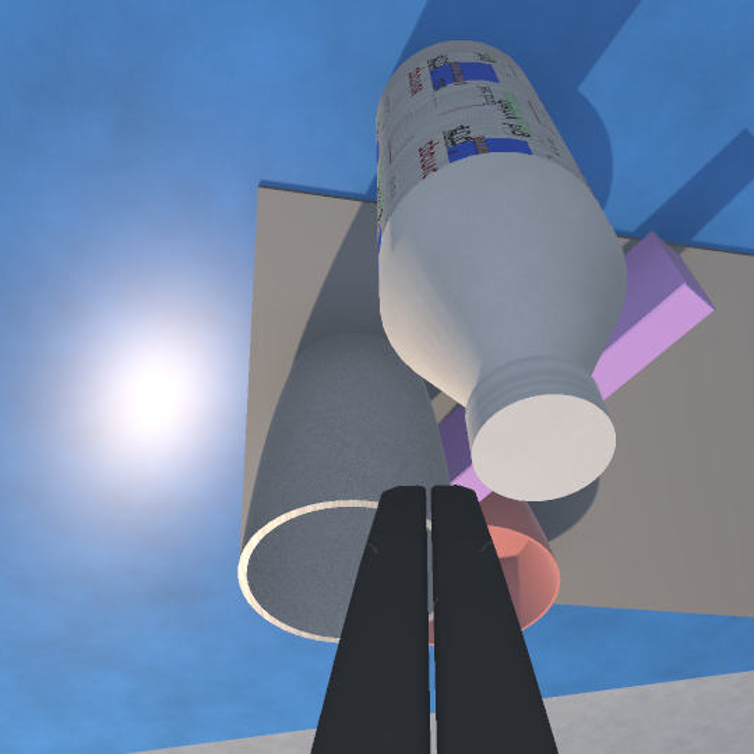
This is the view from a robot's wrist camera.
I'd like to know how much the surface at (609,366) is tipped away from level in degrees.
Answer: about 0 deg
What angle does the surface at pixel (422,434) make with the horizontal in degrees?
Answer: about 87 deg
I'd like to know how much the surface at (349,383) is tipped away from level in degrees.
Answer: about 85 deg
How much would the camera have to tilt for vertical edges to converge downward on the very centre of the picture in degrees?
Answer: about 37 deg
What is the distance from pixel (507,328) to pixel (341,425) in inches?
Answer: about 6 in
